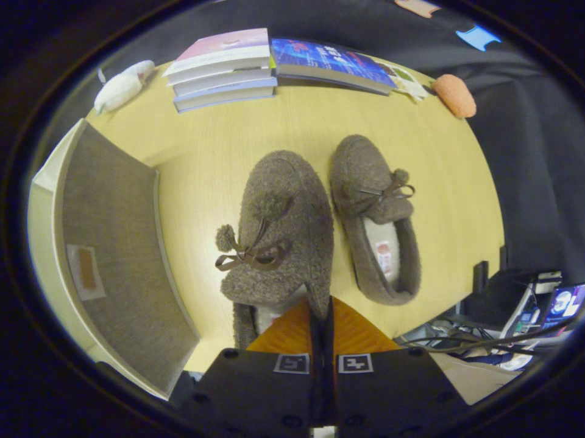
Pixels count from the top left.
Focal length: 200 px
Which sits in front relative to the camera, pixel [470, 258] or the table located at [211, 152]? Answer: the table located at [211, 152]
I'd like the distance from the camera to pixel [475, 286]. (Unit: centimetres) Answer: 28.1 cm
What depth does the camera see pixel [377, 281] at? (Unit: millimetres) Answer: 187 mm
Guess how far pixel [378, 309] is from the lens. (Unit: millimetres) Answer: 243 mm
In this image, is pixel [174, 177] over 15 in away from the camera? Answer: no
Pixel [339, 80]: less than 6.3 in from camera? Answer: no
